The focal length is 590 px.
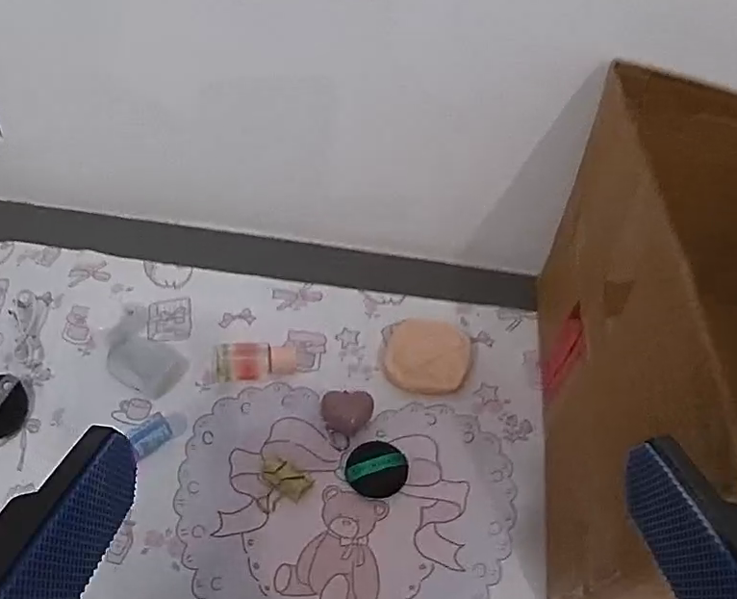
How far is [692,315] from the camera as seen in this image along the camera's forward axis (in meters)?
0.210

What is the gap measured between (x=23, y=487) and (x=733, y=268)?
59.8 cm

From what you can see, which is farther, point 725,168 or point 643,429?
point 725,168

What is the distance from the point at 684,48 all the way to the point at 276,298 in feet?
1.189

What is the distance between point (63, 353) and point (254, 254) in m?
0.186

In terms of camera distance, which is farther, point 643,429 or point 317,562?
point 317,562

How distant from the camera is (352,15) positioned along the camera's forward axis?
35.5 centimetres

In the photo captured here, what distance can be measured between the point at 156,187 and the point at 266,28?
196 mm

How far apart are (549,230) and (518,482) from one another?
0.208 metres

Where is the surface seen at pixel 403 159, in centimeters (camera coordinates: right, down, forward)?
(2.7, -10.6, 44.2)

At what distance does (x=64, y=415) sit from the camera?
395 millimetres

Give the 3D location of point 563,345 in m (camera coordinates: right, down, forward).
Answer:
(0.134, 0.032, 0.394)

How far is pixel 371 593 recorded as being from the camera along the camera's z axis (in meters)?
0.336

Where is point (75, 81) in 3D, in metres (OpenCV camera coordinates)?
(-0.240, -0.174, 0.417)

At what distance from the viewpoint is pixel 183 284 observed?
483mm

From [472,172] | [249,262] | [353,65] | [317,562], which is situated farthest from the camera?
[249,262]

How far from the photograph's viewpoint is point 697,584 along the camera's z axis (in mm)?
78

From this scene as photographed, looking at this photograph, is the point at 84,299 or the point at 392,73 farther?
the point at 84,299

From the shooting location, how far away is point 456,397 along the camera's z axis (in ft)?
1.419

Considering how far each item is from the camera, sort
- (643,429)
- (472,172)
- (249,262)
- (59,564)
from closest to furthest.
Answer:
(59,564), (643,429), (472,172), (249,262)

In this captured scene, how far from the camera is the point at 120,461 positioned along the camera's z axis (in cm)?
10.5

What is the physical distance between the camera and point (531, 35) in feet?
1.137

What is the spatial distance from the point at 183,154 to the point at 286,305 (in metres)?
0.152
